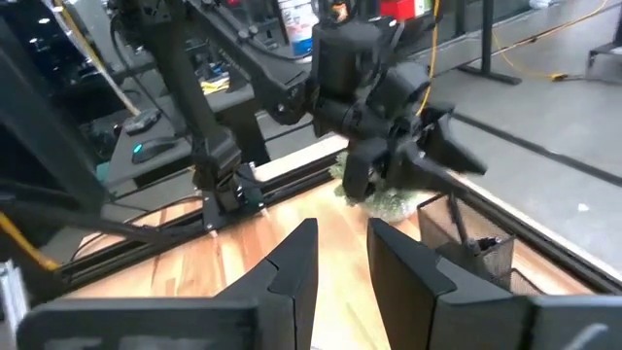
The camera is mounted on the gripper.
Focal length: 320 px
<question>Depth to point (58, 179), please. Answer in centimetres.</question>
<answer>241 cm.</answer>
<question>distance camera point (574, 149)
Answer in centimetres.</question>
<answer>182 cm.</answer>
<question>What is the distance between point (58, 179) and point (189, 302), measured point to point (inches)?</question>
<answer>122 in.</answer>
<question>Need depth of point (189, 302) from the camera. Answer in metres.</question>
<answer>0.03 m.</answer>
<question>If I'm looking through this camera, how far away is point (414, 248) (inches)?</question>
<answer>3 in.</answer>
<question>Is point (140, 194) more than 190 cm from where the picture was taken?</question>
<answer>No.</answer>
